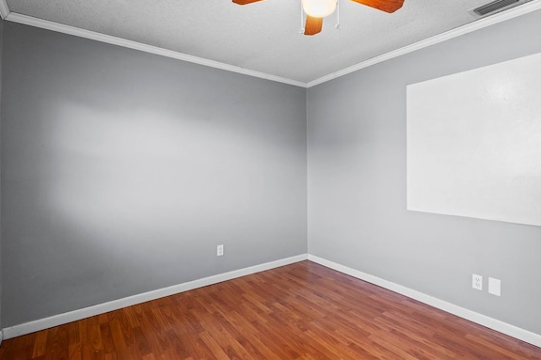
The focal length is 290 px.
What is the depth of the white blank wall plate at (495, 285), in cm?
241.4
